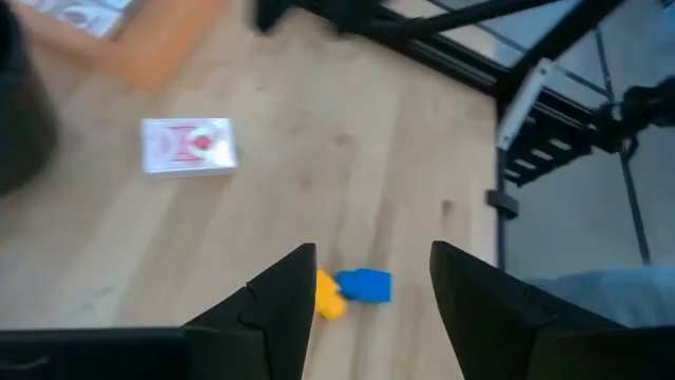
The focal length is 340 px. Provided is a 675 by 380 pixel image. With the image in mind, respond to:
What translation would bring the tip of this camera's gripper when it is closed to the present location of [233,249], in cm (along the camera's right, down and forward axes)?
(-12.5, 4.1, 25.7)

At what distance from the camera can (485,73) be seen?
0.620m

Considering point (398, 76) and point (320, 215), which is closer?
point (320, 215)

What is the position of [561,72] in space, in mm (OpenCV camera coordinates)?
(1577, -864, 2410)

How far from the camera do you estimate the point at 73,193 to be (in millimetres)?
335

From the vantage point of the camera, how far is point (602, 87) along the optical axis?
2506 mm

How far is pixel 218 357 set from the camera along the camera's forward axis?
43 mm

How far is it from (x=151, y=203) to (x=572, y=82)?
2867 mm

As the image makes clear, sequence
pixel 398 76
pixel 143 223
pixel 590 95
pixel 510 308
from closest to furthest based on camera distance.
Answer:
pixel 510 308 → pixel 143 223 → pixel 398 76 → pixel 590 95

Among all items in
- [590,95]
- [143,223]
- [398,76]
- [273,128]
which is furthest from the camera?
[590,95]

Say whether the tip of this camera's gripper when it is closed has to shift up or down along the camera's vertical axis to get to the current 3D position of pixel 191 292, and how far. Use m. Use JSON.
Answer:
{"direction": "down", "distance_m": 0.079}

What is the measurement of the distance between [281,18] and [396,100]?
384 mm

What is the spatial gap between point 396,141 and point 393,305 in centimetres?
23.1

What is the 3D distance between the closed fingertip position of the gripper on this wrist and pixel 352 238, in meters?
0.311

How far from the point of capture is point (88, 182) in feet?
1.129

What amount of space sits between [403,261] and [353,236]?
2.78 inches

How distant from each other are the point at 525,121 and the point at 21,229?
0.755 m

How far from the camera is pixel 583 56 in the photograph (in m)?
2.593

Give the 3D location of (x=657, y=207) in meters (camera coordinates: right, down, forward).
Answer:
(2.003, 0.087, 2.133)

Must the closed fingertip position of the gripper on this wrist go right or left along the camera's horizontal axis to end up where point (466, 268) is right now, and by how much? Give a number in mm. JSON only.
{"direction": "right", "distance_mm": 20}

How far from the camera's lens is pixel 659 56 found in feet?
9.965

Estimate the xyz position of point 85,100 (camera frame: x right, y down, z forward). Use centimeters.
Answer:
(-28.2, -10.3, 37.5)

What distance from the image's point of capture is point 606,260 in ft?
5.868

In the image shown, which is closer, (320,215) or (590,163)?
(320,215)

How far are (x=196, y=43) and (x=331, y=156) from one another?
236 millimetres

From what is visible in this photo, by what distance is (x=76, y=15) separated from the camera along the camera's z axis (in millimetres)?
390

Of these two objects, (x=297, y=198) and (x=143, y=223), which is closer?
(x=143, y=223)
